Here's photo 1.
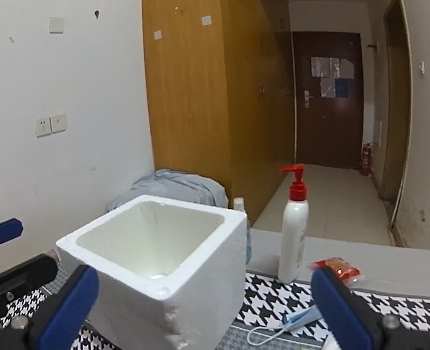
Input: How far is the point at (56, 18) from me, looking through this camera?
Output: about 0.92 metres
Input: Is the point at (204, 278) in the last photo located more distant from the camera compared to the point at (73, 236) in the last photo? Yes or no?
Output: no
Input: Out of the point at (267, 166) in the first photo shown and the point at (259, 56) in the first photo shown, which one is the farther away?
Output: the point at (267, 166) in the first photo shown
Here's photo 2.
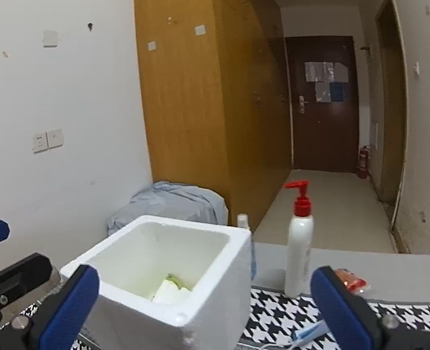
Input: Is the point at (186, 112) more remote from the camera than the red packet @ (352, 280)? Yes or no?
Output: yes
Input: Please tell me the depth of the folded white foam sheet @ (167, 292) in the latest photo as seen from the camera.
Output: about 0.35 metres
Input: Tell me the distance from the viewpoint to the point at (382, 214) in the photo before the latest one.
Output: about 2.08 metres
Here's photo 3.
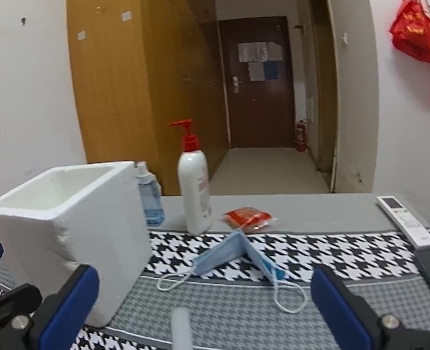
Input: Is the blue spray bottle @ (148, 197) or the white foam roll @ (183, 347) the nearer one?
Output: the white foam roll
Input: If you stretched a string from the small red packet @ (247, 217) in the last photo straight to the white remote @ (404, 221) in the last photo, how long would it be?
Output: about 0.30 metres
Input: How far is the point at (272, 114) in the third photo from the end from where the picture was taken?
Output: about 2.37 metres
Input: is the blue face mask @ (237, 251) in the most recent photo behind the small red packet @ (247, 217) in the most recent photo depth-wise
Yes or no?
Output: no
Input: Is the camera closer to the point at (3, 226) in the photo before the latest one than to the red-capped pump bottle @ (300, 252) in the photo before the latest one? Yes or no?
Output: yes
